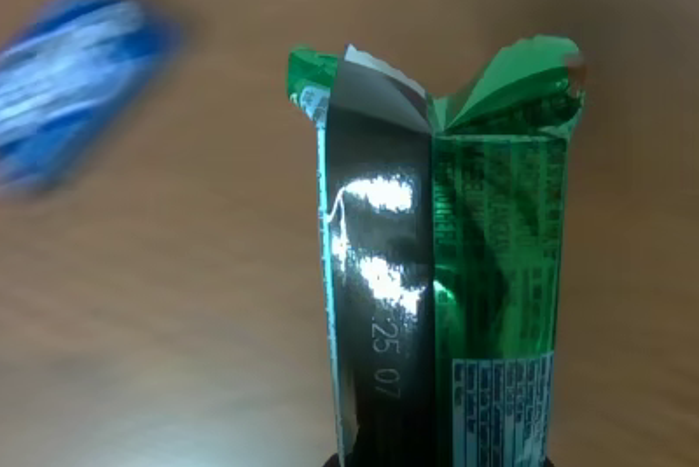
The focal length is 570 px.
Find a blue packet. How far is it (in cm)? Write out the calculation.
Pixel: (18, 125)
Edges: (8, 42), (103, 130)
Size in pixels = sqrt((103 - 8)^2 + (130 - 42)^2) = 129 px
Physical size: about 4.9 cm
Distance from the camera = focal length * physical size / size in pixels = 570 * 4.9 / 129 = 21.7 cm
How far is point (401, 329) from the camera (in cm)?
7.2
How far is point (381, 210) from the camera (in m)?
0.070
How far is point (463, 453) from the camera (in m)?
0.074
